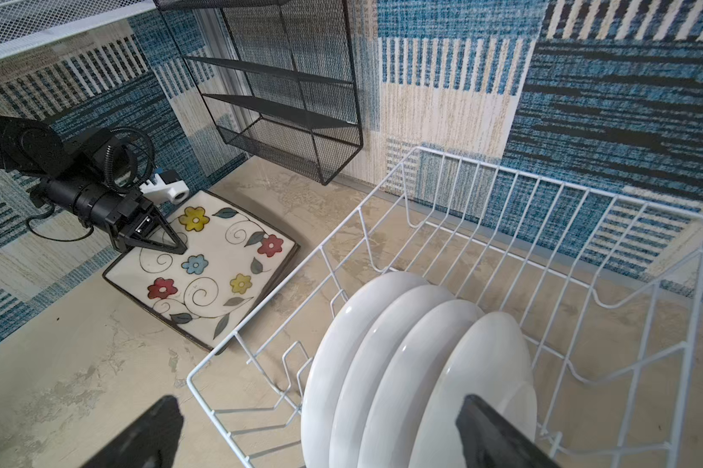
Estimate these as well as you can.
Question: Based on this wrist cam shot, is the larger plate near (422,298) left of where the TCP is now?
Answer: No

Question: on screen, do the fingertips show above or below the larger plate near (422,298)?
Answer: In the photo, the fingertips are below the larger plate near (422,298).

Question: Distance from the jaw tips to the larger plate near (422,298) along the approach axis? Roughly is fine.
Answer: Something like 0.12 m.

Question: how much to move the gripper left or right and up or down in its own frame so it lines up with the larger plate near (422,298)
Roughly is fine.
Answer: Move 0.08 m to the right and 0.04 m down.

